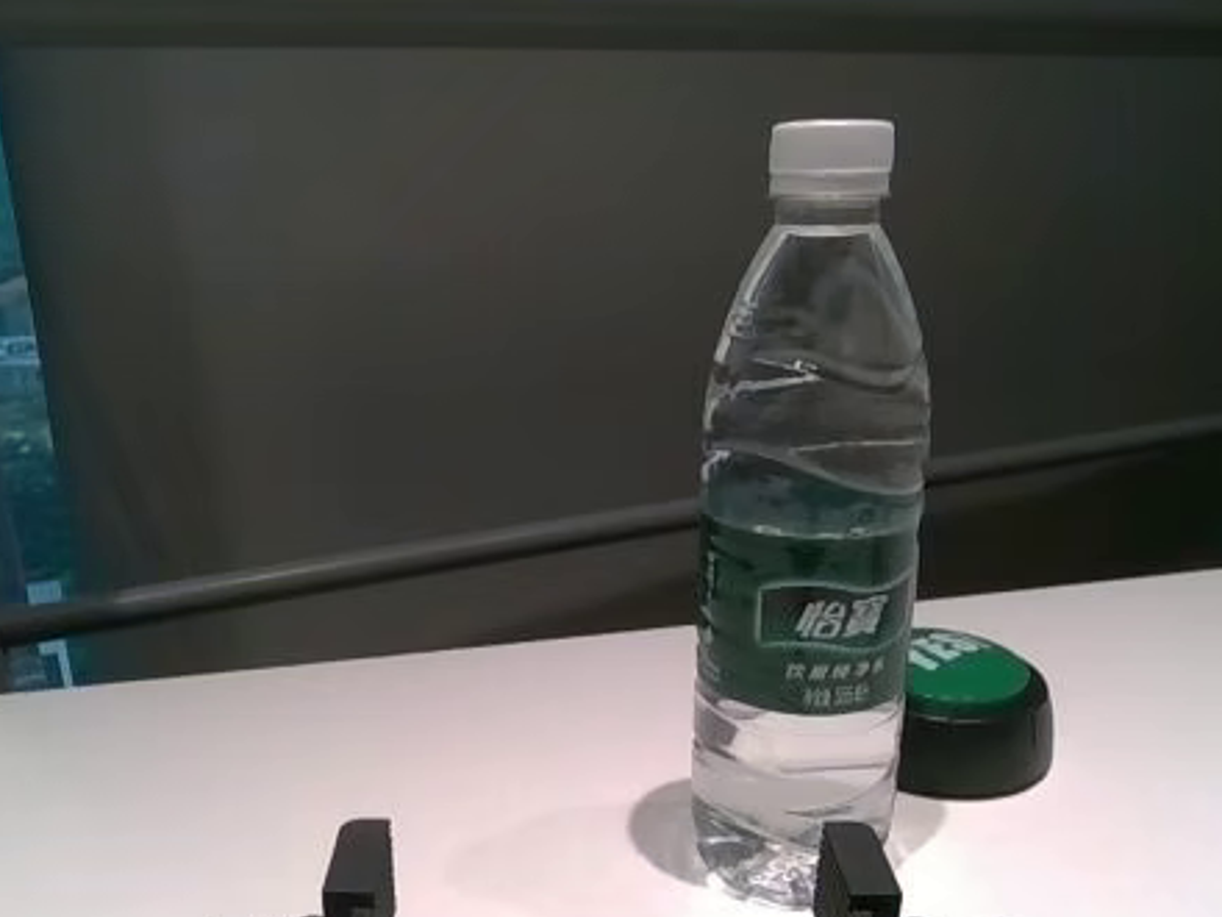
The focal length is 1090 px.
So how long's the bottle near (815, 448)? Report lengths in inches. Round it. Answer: roughly 9 in
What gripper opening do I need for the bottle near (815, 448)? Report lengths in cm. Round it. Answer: roughly 6 cm
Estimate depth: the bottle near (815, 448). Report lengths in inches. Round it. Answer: roughly 11 in
